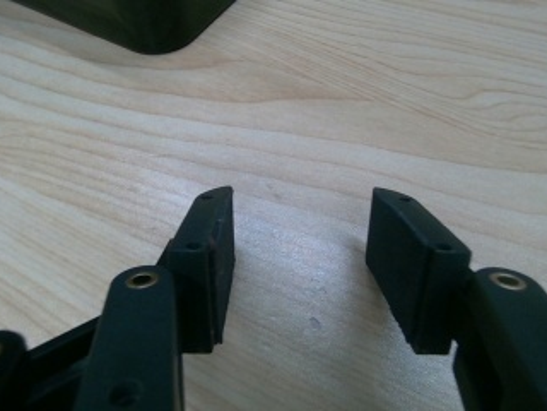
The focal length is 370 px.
distance from camera to the tray @ 141,21? Report lengths in cm. -> 14.1 centimeters.
What's the range from the camera to point 358,341? Report lengths in cm. -> 9.9 centimeters.
Please tell me the depth of point 69,24 as seen from the camera. Report lengths in cm. -> 16.4 centimeters.
Estimate how far from the lens point 195,77 is. Report lengths in cm. -> 14.9 centimeters.
What's the distance from my viewpoint to point 33,23? Report lengths in cm. -> 16.6 centimeters.
Which sits closer to the camera, point 284,223 or point 397,108, in this frame? -> Point 284,223.
Can you measure the tray @ 141,21 to point 378,98? Report lengths in cm. -> 9.6 centimeters.
Estimate the camera's range to point 378,98. Report lengths in cm. -> 14.4 centimeters.
